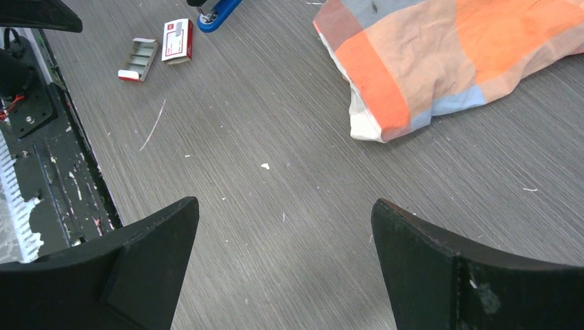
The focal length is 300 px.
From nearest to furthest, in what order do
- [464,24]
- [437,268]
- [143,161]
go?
[437,268]
[464,24]
[143,161]

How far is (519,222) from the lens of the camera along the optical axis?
28.2 centimetres

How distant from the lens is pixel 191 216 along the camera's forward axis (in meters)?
0.142

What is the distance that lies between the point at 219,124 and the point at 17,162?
317mm

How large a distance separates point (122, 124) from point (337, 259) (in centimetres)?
34.3

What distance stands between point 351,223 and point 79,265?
0.275m

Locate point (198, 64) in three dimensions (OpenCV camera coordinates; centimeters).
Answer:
(-12.7, -14.7, 42.1)

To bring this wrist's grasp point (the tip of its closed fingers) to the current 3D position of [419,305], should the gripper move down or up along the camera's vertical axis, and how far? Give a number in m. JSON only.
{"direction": "down", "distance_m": 0.026}

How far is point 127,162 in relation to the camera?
15.64 inches

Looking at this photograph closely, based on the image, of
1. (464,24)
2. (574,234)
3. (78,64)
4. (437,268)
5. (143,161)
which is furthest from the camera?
(78,64)

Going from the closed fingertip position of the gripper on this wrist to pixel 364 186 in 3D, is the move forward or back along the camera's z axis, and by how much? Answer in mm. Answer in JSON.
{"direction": "forward", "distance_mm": 174}

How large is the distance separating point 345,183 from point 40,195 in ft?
1.355

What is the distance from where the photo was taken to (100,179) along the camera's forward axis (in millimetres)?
403

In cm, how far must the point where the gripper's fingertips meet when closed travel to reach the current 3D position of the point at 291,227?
18.4

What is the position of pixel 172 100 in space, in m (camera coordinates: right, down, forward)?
(-0.161, -0.095, 0.412)

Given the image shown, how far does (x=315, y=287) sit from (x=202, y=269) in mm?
127

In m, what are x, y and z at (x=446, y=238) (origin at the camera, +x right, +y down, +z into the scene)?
(0.049, 0.022, 0.092)

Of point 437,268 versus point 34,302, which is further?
point 437,268

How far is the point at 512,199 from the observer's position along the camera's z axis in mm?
290

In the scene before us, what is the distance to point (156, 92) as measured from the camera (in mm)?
423

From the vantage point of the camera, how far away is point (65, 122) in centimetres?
44.1

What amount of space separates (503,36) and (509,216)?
18.7 cm

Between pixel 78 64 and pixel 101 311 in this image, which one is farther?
pixel 78 64

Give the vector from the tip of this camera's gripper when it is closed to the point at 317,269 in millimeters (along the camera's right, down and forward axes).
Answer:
(34, 86, 160)

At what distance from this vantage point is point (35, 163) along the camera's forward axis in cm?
42.6

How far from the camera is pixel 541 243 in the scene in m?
0.274

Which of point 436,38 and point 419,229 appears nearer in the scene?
point 419,229
